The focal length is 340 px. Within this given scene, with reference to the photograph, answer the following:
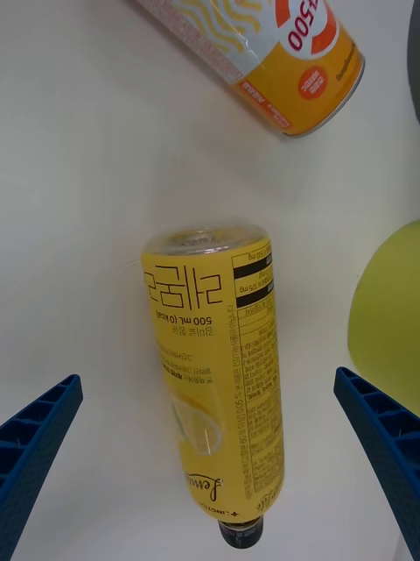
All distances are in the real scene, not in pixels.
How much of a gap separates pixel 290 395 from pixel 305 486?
105mm

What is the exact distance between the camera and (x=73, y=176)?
0.167 m

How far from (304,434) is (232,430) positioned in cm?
15.0

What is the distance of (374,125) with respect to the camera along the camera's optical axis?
9.52 inches

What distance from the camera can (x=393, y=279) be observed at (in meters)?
0.248

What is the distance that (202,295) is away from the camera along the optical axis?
5.69 inches

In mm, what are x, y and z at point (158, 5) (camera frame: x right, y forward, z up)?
(-21, 141, 114)

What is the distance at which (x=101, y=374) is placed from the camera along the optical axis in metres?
0.197

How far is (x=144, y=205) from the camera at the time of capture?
18.5 cm

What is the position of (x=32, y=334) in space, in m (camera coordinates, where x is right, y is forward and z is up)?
(-0.091, 0.176, -0.027)

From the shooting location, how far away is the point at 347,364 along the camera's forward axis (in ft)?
0.957

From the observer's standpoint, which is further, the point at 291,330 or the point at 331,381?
the point at 331,381

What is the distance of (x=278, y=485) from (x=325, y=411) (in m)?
0.115

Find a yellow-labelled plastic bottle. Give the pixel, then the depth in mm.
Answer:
(215, 368), 156 mm

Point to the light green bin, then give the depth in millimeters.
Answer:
[390, 307], 243 millimeters

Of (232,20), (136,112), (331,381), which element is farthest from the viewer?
(331,381)

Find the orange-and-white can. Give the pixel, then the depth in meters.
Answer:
[271,53], 0.146 meters

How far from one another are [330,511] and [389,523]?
12.1cm

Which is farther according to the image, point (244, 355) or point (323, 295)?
point (323, 295)

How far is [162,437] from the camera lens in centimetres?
22.6
